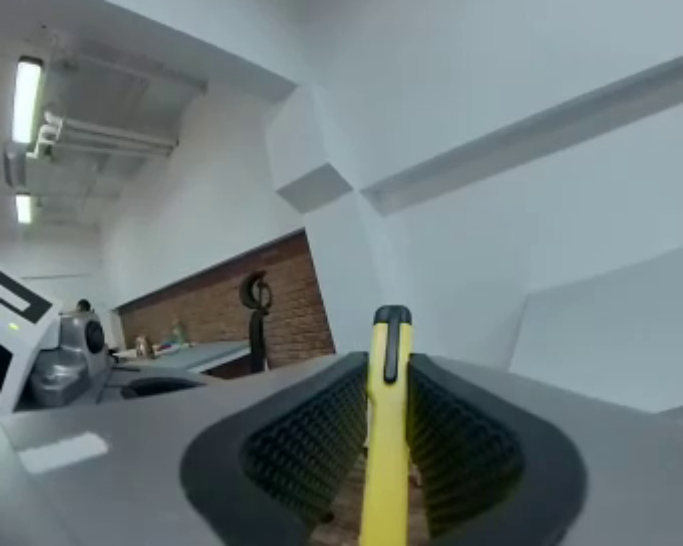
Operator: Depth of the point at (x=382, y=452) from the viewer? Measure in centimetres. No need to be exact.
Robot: 11cm
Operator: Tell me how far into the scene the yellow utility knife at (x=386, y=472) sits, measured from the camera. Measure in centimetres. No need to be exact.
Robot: 10cm
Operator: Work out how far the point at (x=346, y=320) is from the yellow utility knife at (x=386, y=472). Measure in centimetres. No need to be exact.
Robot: 154cm
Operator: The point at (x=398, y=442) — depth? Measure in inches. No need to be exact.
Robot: 4in
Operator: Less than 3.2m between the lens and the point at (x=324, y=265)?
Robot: yes
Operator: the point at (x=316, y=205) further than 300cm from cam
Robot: no
